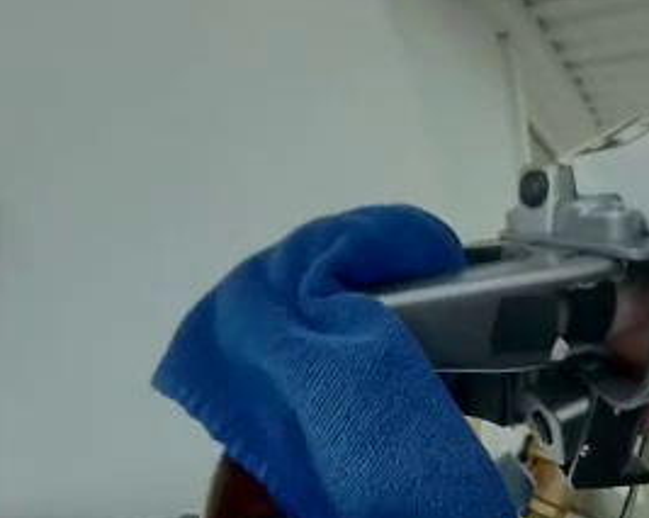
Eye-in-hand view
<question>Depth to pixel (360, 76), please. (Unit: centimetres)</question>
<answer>Approximately 98.0 cm.</answer>
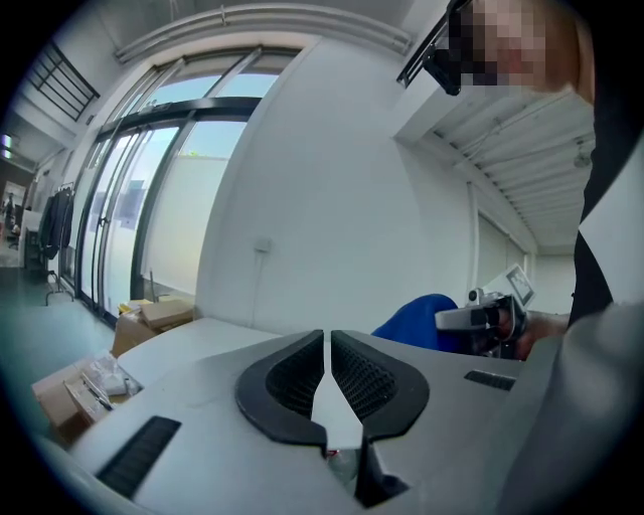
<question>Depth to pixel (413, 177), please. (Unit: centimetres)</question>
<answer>Approximately 109.8 cm.</answer>
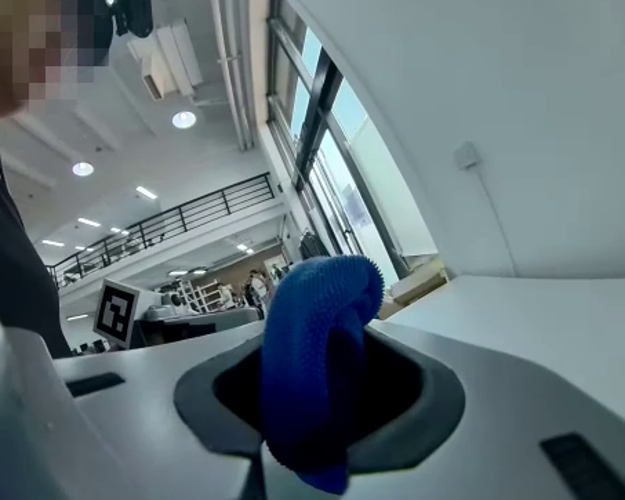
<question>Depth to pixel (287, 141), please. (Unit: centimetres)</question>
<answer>Approximately 368.5 cm.</answer>
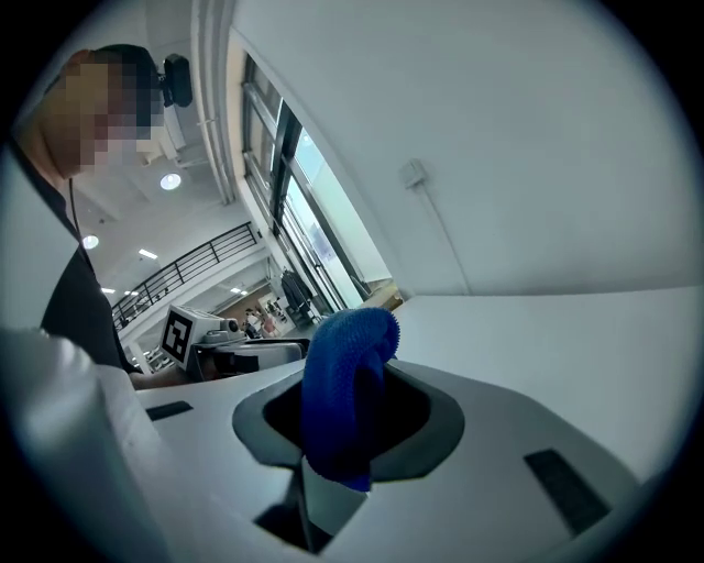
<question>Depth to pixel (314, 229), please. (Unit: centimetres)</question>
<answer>Approximately 211.9 cm.</answer>
